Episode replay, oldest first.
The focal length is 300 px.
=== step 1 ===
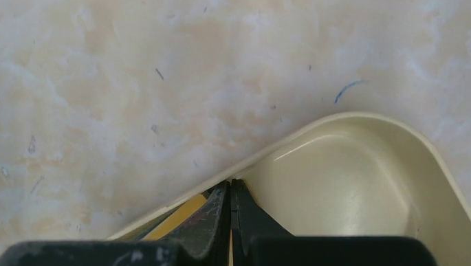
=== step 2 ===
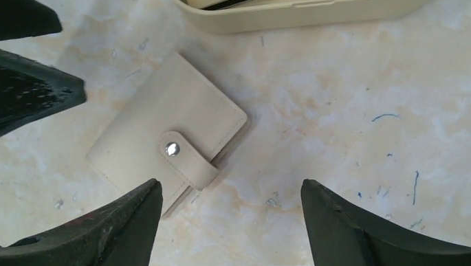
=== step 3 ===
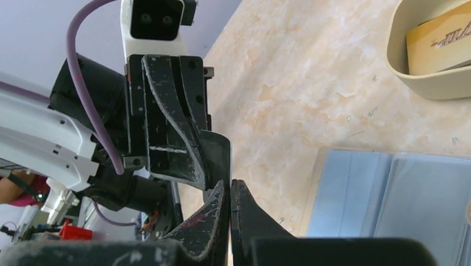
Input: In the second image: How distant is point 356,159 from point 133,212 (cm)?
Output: Approximately 16.3 cm.
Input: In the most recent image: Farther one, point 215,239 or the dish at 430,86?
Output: The dish at 430,86.
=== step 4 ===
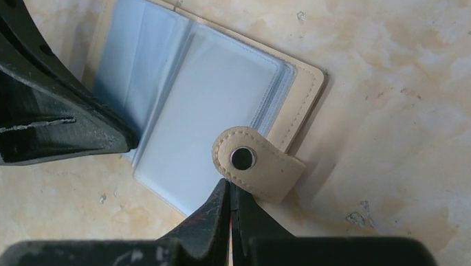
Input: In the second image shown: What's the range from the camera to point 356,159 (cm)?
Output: Approximately 21.2 cm.
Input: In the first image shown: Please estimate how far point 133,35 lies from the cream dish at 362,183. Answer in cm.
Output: Approximately 15.2 cm.
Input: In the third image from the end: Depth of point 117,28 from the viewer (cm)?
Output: Approximately 23.5 cm.
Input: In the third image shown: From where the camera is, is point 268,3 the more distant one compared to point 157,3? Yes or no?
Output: Yes.
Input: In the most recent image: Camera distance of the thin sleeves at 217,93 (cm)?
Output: Approximately 16.5 cm.
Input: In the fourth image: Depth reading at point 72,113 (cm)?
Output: Approximately 17.7 cm.
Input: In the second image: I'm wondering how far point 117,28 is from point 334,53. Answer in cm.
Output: Approximately 16.7 cm.
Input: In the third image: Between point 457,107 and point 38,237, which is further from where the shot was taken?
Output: Point 38,237.
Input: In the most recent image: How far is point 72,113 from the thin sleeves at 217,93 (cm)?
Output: Approximately 8.8 cm.
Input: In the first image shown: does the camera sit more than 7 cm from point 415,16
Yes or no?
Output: Yes.
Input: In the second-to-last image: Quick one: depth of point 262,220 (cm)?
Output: Approximately 9.0 cm.
